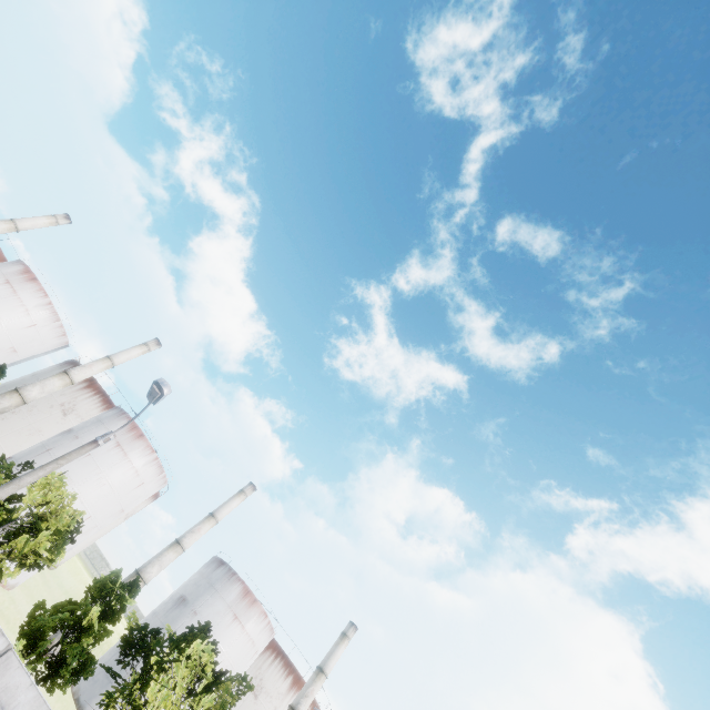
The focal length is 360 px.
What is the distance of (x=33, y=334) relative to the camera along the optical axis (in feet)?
153

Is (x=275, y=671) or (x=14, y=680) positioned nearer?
(x=14, y=680)

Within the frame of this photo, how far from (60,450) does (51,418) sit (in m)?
40.4

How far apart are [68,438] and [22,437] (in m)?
38.7

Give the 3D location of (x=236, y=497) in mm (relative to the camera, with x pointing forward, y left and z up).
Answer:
(49531, 16485, -19890)

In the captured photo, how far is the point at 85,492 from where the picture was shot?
40.2 metres

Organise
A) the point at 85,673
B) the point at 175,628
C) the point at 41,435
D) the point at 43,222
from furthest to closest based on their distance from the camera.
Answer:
the point at 41,435, the point at 43,222, the point at 175,628, the point at 85,673

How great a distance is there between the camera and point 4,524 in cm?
1869

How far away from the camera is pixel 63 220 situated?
52875 millimetres

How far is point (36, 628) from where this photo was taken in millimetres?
16953

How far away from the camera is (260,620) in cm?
4353

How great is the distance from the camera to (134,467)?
43.8m

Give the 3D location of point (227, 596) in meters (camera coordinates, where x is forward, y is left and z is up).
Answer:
(43.06, 15.41, -29.27)

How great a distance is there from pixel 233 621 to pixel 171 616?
23.3 ft

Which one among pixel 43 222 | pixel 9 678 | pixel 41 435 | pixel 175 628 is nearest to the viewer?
pixel 9 678

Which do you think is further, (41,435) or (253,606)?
(41,435)

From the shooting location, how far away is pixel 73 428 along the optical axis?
4425cm

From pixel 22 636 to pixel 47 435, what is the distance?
68091mm

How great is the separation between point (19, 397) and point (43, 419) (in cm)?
3946

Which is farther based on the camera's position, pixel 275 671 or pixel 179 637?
pixel 275 671

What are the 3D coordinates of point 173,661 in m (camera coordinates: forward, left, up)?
(17.98, 9.19, -15.54)

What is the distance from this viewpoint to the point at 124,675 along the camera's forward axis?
36.5m

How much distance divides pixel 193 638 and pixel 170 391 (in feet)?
64.0
